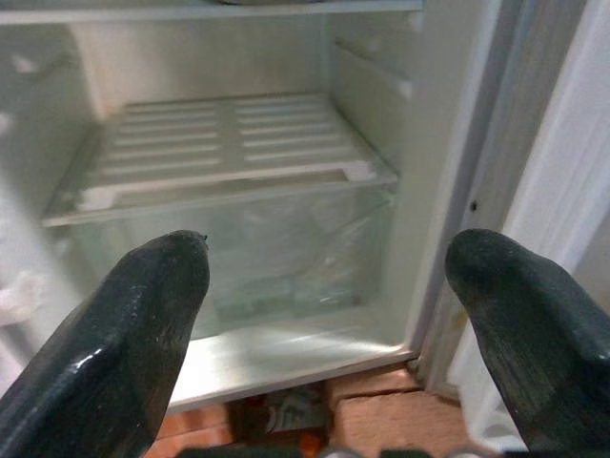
Tell me which of pixel column 593, row 121 and the fridge seen at column 238, row 191 sits nearer to the lens. Answer: pixel column 593, row 121
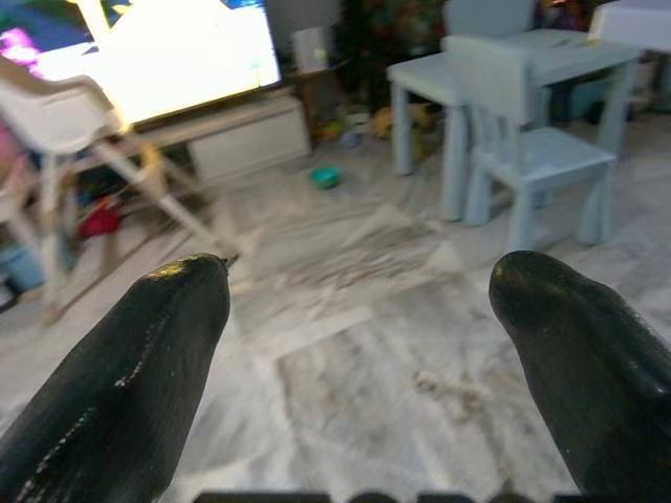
Tell me which of pixel column 506, row 159 and pixel column 493, row 300 sits nearer to the lens. Answer: pixel column 493, row 300
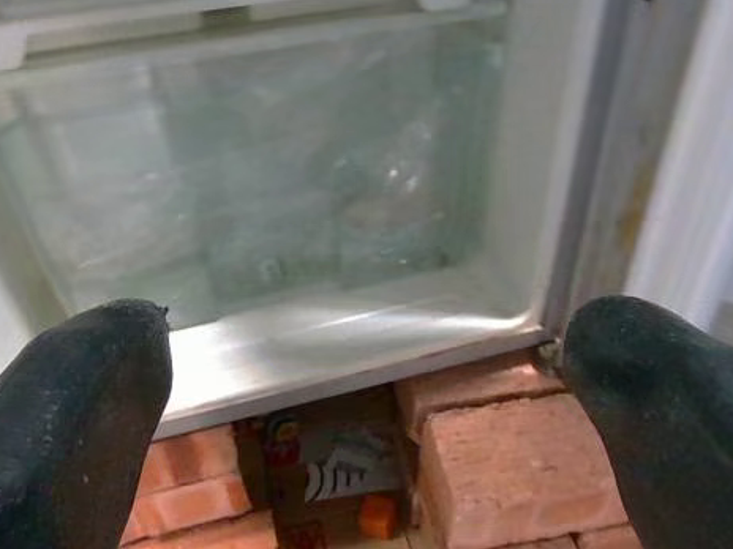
Tell me which of pixel column 329, row 10 and pixel column 372, row 207 sits nearer to the lens. Answer: pixel column 329, row 10
